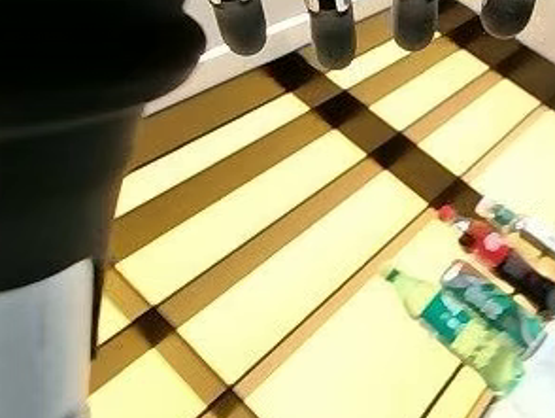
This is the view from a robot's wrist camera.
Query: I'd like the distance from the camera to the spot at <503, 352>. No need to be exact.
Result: 78 centimeters
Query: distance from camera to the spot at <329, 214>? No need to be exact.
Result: 105 centimeters
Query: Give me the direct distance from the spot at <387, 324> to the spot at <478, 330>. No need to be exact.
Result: 15 centimeters
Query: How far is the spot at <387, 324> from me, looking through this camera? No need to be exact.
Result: 90 centimeters
